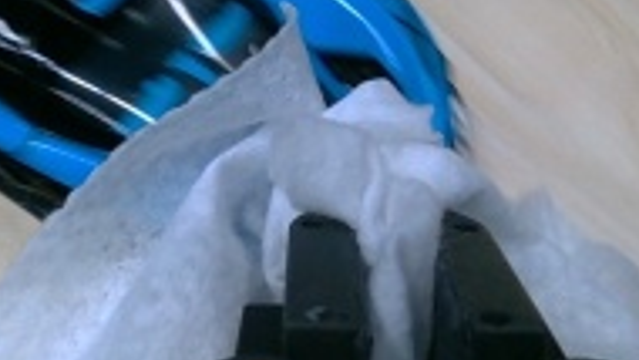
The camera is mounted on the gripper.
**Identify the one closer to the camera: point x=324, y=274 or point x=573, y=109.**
Point x=324, y=274 is closer.

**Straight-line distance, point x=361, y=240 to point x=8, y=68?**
7.4 centimeters or so.

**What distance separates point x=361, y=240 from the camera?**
8.9 centimeters, roughly.

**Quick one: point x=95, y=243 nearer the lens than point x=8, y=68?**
yes

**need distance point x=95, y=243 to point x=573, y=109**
Roughly 9.4 centimeters in a straight line.

